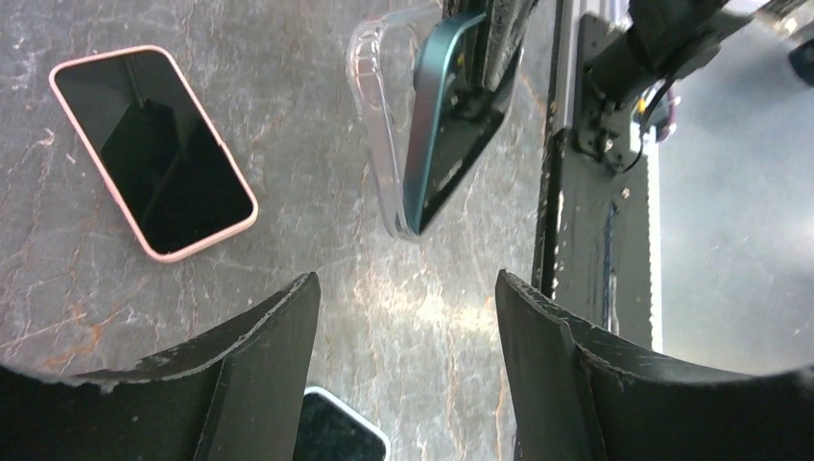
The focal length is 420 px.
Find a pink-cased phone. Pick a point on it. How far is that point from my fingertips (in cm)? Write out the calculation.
Where the fingertips would meet: at (408, 283), depth ≈ 14.9 cm
Pink-cased phone: at (174, 256), depth ≈ 26.2 cm
Ahead = object depth - fingertip depth = 26.2 - 14.9 = 11.3 cm
Right of the fingertips ≈ -15.1 cm
Down from the fingertips ≈ -0.2 cm
Straight-line distance = √(ahead² + right² + down²) = √(11.3² + (-15.1)² + (-0.2)²) = 18.9 cm
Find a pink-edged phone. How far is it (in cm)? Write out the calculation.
Location: (142, 124)
Edges: (103, 53), (211, 245)
Span in the image = √((211 - 103)² + (245 - 53)²) = 220 px
Actual span ≈ 15.5 cm
Depth = focal length × actual span / span in the image = 420 × 15.5 / 220 = 29.6 cm
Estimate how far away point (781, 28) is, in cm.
68.0
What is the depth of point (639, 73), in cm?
41.1
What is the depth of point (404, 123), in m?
0.123
